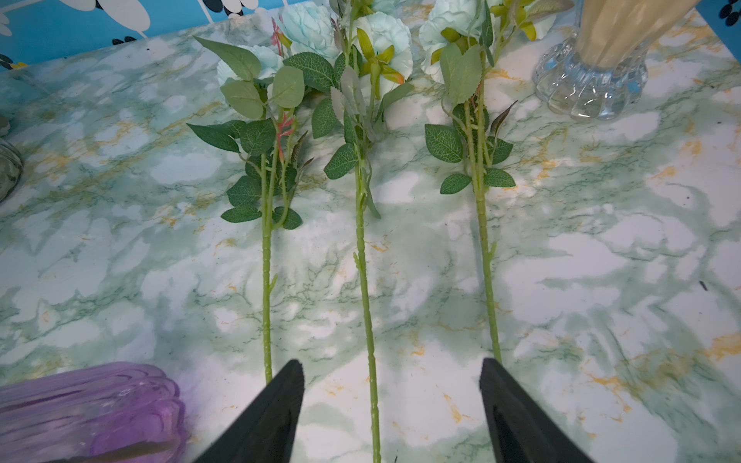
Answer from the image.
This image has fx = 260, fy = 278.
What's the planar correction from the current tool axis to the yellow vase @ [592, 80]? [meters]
Right: 0.183 metres, up: 0.093 metres.
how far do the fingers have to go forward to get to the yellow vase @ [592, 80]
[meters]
0.200 metres.
